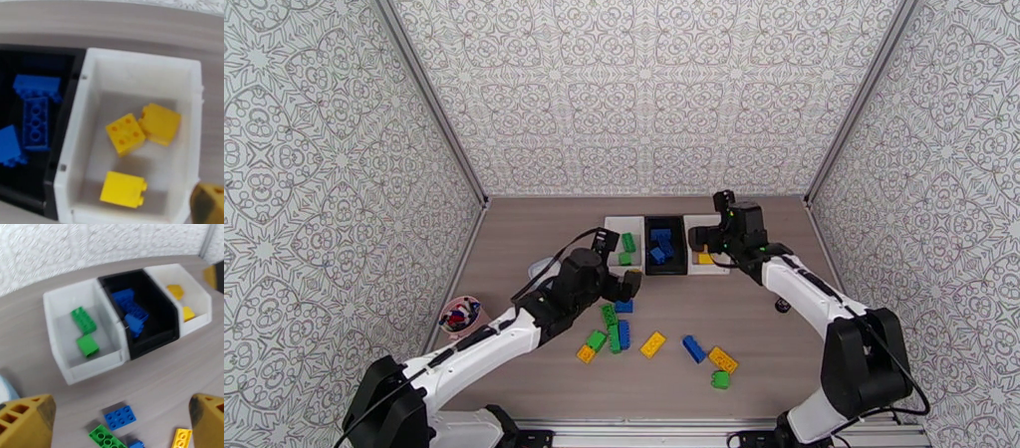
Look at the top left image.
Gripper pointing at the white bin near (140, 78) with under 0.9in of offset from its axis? no
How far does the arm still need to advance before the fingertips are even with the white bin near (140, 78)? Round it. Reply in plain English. Around 7in to go.
